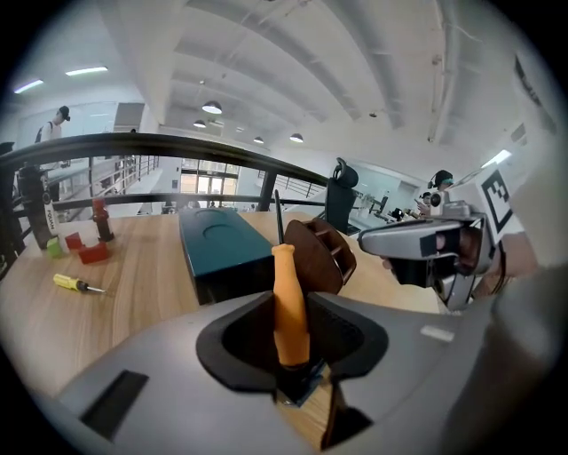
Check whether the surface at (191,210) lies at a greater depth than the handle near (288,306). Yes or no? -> yes
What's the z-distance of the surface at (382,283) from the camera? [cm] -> It's about 34.4 centimetres away.
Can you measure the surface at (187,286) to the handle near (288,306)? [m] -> Estimated: 0.205 metres.
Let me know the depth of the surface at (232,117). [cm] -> Depth: 458.3 centimetres.
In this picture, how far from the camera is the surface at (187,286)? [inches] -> The surface at (187,286) sits about 7.6 inches away.
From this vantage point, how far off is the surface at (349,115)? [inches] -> Around 137.2 inches.
